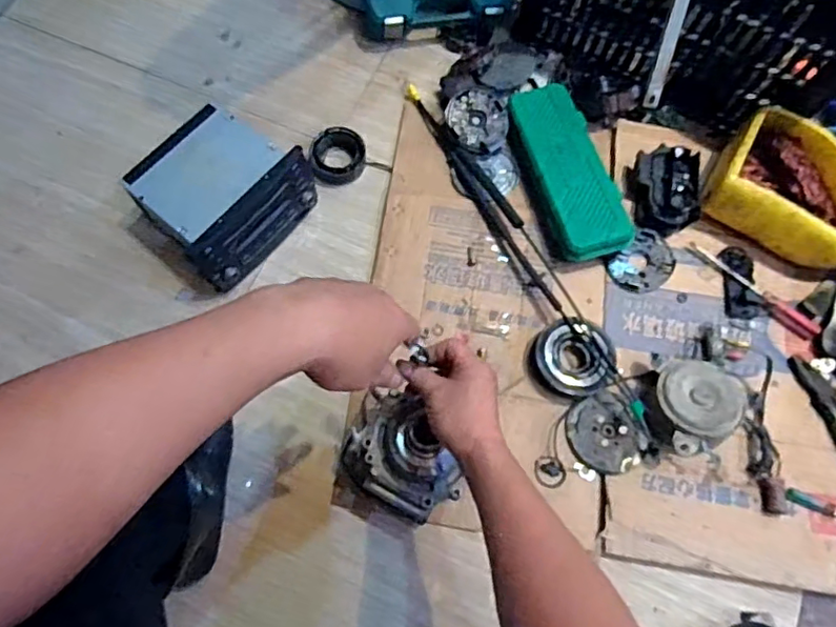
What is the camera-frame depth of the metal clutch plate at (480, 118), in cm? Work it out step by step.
Edges: (479, 88), (479, 157)
Real span across the view ≈ 10.8 cm
Apparent span = 157 − 88 = 69 px
Focal length ≈ 590 px
Distance from the camera = focal length × real span ÷ apparent span = 590 × 10.8 ÷ 69 = 92.3 cm
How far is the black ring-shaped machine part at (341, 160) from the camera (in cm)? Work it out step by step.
Edges: (337, 126), (337, 187)
Real span across the view ≈ 9.5 cm
Apparent span = 187 − 126 = 61 px
Distance from the camera = focal length × real span ÷ apparent span = 590 × 9.5 ÷ 61 = 91.9 cm
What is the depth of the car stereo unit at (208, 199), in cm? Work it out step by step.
Edges: (182, 252), (301, 148)
Real span across the view ≈ 22.9 cm
Apparent span = √((301 − 182)² + (252 − 148)²) = 158 px
Distance from the camera = focal length × real span ÷ apparent span = 590 × 22.9 ÷ 158 = 85.5 cm
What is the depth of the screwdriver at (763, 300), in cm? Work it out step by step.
Edges: (690, 243), (815, 338)
Real span across the view ≈ 21.9 cm
Apparent span = √((815 − 690)² + (338 − 243)²) = 157 px
Distance from the camera = focal length × real span ÷ apparent span = 590 × 21.9 ÷ 157 = 82.3 cm
